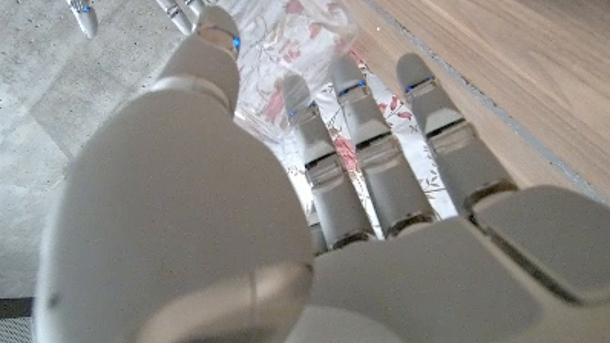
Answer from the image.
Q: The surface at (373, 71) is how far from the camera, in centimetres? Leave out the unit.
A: 64.5
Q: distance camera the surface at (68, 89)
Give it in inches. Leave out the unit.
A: 33.7
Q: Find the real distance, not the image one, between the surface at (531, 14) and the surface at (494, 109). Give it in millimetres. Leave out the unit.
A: 132
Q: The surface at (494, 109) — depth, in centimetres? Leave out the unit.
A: 30.2
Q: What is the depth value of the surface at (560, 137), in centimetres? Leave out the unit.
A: 24.4
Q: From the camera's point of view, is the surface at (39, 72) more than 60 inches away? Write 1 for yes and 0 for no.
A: 0
